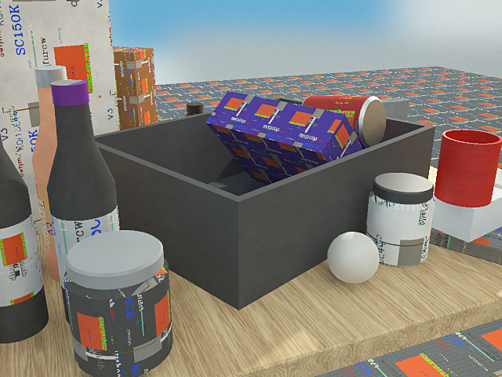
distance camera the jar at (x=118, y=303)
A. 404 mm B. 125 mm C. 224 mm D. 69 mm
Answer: A
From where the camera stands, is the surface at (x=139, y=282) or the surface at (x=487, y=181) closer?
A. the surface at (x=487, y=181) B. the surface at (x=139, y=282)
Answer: B
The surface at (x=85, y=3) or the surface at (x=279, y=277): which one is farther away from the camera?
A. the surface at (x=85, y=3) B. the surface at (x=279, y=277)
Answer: A
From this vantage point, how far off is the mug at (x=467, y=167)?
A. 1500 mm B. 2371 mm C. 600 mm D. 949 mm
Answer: C
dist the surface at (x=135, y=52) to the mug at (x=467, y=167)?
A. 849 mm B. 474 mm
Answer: B
